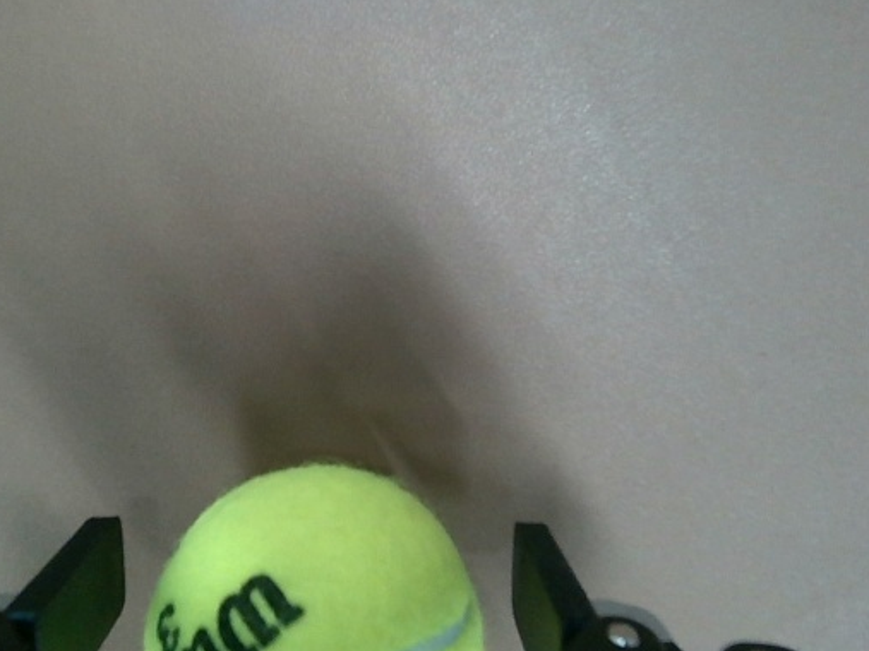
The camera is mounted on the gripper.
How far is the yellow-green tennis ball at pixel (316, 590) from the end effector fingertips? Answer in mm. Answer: 52
